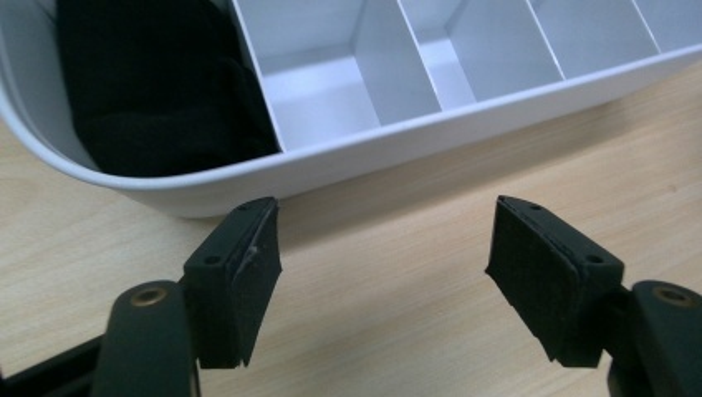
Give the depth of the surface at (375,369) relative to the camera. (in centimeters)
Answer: 16.4 centimeters
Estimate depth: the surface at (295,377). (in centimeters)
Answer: 15.5 centimeters
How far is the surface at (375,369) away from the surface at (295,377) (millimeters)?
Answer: 36 millimeters
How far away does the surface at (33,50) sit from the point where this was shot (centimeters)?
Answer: 10.1 centimeters
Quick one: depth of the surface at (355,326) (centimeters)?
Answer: 16.6 centimeters
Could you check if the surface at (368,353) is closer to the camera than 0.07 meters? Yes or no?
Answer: No
